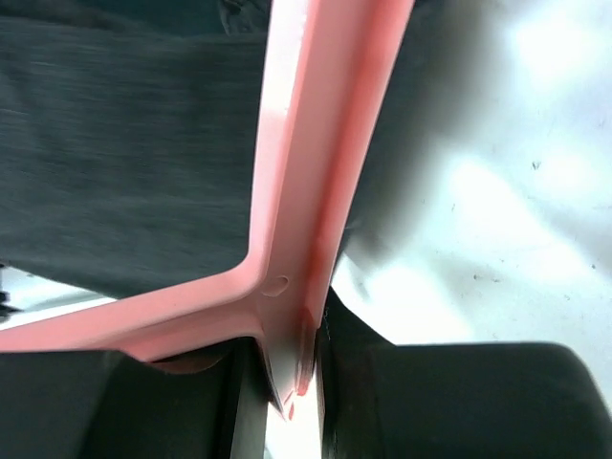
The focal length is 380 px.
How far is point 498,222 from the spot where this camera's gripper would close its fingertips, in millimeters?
92

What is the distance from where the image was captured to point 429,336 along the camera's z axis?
0.217 m

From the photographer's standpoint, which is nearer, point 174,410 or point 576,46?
point 174,410

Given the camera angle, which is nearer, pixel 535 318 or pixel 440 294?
pixel 535 318

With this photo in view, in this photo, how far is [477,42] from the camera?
15.8 centimetres

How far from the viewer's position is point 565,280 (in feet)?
0.461

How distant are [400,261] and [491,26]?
0.131m

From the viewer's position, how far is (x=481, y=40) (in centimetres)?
15.6

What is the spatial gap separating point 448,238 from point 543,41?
0.304 feet

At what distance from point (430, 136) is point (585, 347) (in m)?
0.112

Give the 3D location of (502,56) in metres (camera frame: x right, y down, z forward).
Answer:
(0.077, -0.070, 0.149)

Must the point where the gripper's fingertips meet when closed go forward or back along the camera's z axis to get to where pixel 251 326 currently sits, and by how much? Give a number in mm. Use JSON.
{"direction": "back", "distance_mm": 59}

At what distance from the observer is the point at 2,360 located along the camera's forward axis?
3.4cm

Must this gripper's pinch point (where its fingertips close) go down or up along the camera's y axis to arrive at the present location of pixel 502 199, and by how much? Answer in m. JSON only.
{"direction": "up", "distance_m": 0.033}

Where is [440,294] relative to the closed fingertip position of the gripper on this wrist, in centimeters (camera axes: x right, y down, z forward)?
(7.7, 1.4, 5.5)

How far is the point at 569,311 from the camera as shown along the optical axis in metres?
0.141

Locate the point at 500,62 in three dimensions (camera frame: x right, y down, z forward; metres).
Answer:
(0.077, -0.068, 0.150)

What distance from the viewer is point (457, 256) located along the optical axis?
18.8cm

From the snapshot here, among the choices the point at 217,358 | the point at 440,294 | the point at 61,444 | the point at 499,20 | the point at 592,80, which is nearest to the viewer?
the point at 61,444

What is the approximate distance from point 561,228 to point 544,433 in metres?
0.134

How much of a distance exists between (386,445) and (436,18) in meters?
0.188

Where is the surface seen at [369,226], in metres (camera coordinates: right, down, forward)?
(0.042, -0.004, 0.256)

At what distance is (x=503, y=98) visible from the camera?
0.152 metres

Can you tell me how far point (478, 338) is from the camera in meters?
0.184

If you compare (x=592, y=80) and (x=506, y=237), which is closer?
(x=592, y=80)

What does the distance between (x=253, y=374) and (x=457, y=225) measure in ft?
0.437

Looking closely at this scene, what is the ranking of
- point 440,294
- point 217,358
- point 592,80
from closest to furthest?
1. point 217,358
2. point 592,80
3. point 440,294
